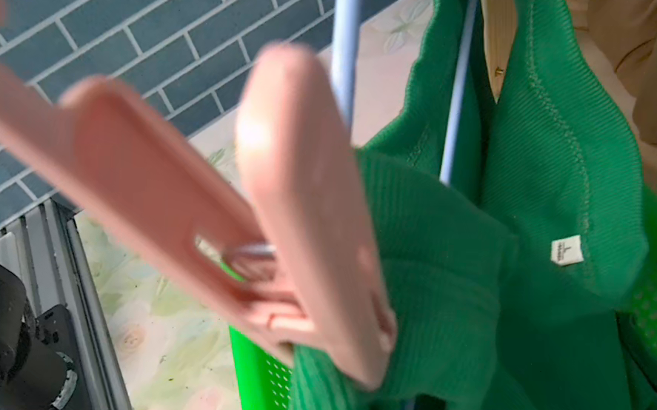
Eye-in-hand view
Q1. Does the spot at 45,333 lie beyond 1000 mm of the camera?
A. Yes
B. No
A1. B.

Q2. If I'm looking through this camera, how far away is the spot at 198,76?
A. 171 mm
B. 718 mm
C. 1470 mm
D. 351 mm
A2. B.

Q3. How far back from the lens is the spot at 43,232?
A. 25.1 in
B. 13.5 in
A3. A.

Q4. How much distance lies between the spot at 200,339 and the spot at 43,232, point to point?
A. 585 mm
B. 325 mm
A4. B.

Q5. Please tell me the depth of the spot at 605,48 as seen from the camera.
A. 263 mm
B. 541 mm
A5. B.

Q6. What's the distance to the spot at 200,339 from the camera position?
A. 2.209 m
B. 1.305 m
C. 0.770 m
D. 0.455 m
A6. D.

